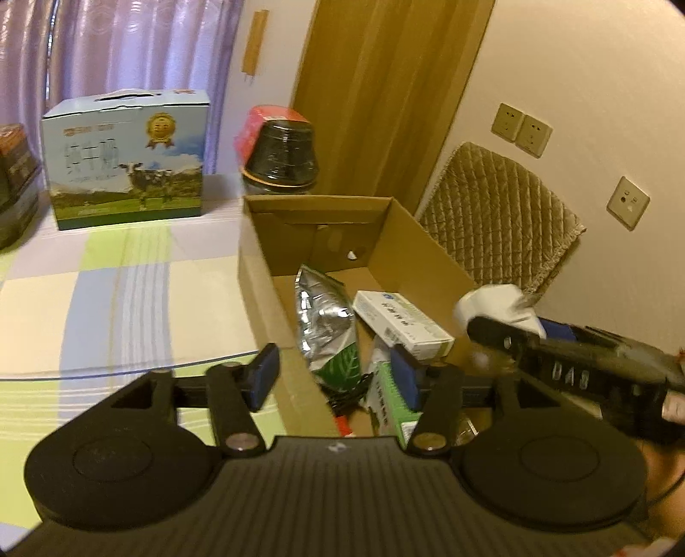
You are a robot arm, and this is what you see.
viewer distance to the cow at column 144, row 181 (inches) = 16.4
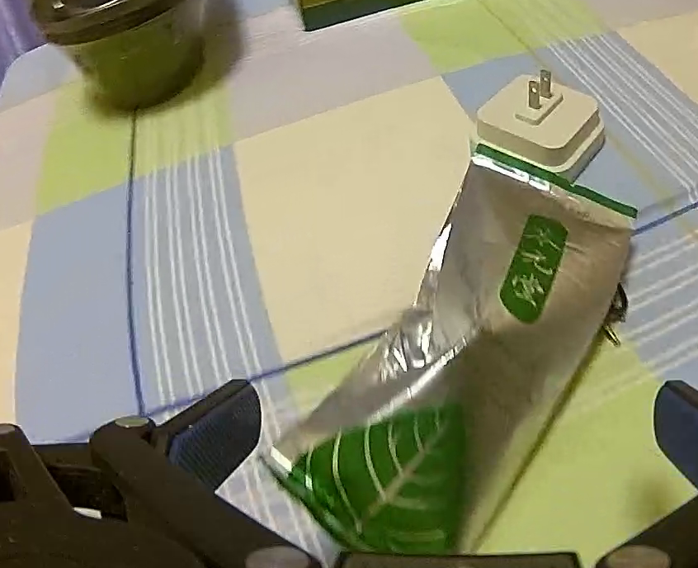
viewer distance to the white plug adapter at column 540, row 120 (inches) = 12.0
